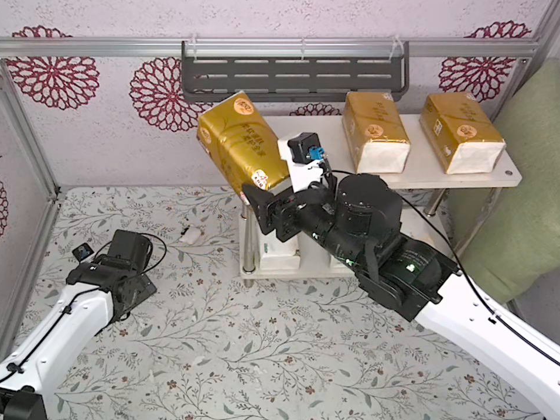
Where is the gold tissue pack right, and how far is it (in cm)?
(464, 139), 72.2 cm
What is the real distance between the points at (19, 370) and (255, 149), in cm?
39.4
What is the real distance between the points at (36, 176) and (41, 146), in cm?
9.3
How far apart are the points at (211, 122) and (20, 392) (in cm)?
41.2
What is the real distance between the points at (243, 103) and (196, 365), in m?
0.553
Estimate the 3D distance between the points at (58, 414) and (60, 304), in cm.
41.9
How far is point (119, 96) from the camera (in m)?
1.065
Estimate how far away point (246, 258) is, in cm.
95.0
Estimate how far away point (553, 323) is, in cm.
93.6
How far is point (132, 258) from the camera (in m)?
0.693
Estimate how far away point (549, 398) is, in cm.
43.5
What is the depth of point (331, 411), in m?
0.856
